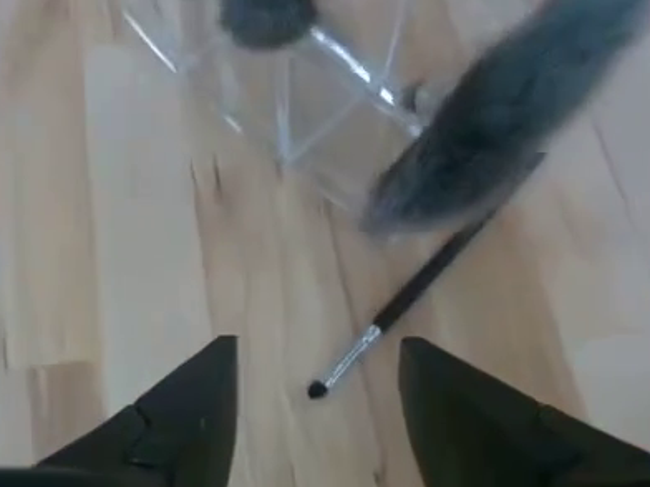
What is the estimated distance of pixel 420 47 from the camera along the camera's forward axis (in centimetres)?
25.6

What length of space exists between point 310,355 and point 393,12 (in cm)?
16.7

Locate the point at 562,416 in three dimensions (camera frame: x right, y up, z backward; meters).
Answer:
(0.032, -0.023, -0.074)

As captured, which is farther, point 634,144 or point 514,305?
point 634,144

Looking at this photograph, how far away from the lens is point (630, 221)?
230 mm

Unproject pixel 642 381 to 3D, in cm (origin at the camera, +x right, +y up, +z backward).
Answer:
(11.7, -5.2, -20.8)

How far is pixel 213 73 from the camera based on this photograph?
247 millimetres

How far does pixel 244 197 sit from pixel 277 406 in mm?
87

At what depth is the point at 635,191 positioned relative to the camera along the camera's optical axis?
0.772 feet

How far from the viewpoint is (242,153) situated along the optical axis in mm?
233

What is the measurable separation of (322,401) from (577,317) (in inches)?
4.09

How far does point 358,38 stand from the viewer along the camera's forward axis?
0.257m

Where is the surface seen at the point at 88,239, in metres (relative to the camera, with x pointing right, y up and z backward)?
(-0.099, 0.002, -0.216)

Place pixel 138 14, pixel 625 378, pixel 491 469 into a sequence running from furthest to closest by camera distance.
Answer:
pixel 138 14 → pixel 625 378 → pixel 491 469

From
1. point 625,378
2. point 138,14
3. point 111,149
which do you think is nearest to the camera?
point 625,378

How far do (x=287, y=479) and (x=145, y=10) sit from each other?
0.730 ft

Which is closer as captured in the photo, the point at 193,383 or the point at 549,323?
the point at 193,383

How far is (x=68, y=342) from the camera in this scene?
7.91 inches

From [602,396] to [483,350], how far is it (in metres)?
0.045

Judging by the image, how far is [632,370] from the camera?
0.209m

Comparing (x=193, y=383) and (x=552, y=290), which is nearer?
(x=193, y=383)

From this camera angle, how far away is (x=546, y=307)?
0.708 feet

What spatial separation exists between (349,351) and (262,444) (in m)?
0.047
